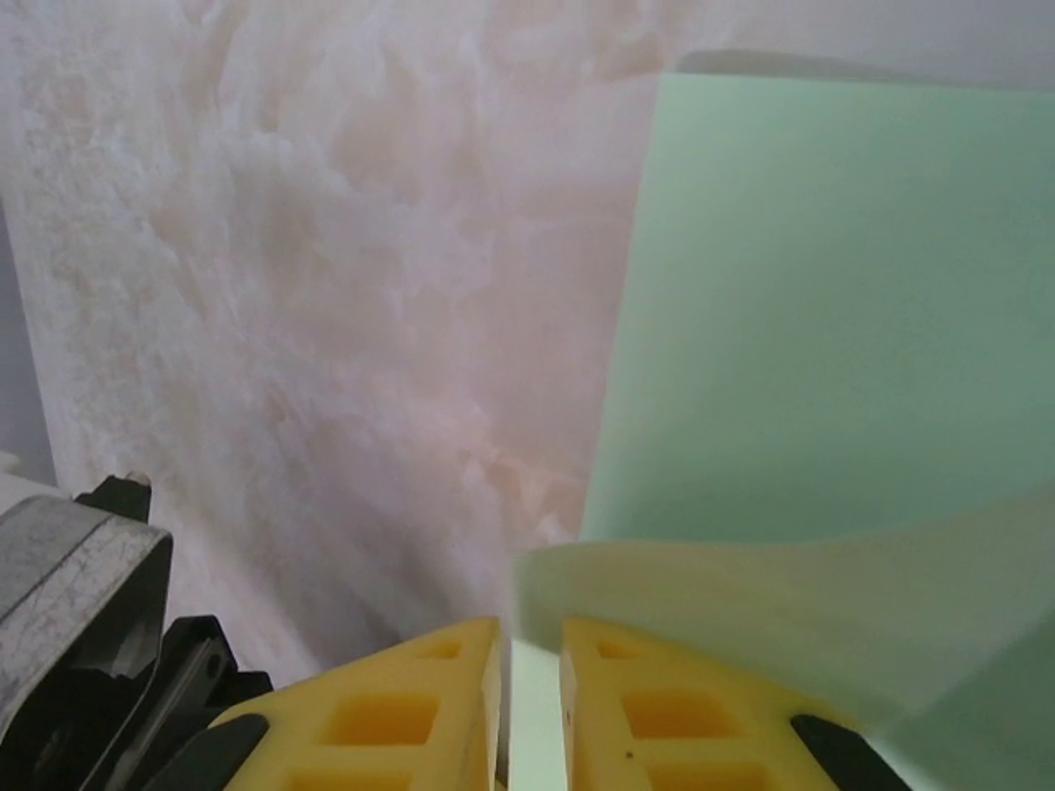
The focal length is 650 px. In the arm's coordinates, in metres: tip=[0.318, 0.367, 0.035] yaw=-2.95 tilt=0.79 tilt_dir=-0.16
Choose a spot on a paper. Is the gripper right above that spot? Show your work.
Paper: pixel (829, 402)
Going straight down, the gripper lands at: (616, 596)
Gap right in the image ≈ 0.031 m
Gap up in the image ≈ 0.038 m
Image right, in the arm's axes = (cos(yaw), sin(yaw)) = (cos(-2.95), sin(-2.95)) = (-0.982, -0.190)
Image up, in the arm's axes = (-sin(yaw), cos(yaw)) = (0.190, -0.982)
Move = gap right × image right + gap up × image up = 0.031 × (-0.982, -0.190) + 0.038 × (0.190, -0.982) = (-0.023, -0.043) m
Goal = tip + move = (0.318, 0.367) + (-0.023, -0.043) = (0.295, 0.324) m
Length of the move = √((-0.023)² + (-0.043)²) = 0.049 m
Lined up (within 0.02 m)? 0.049 ≥ 0.02, so no
